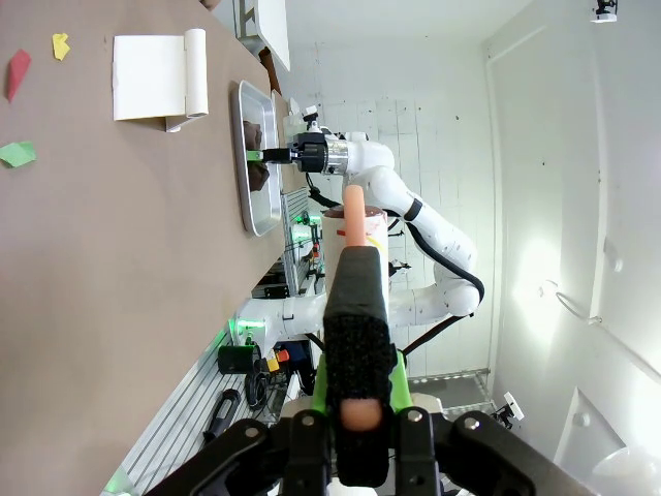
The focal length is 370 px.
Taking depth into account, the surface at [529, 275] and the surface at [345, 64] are 279 cm apart.
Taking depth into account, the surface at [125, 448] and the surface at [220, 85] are 65 cm apart.
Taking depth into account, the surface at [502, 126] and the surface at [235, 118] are 334 cm apart.
